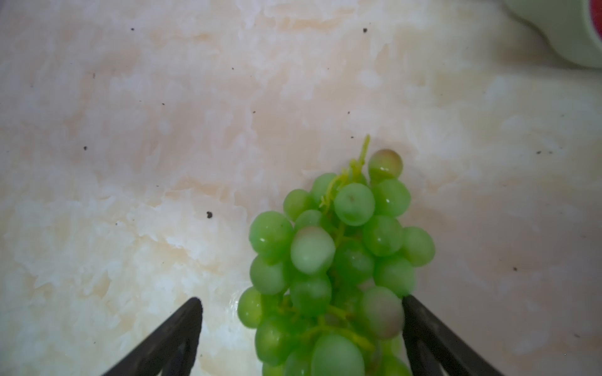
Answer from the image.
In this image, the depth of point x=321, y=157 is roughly 14.8 cm.
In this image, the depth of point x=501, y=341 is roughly 10.9 cm.
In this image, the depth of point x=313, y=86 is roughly 15.9 cm.
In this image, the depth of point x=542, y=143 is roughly 11.9 cm.
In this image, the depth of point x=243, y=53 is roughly 17.9 cm.
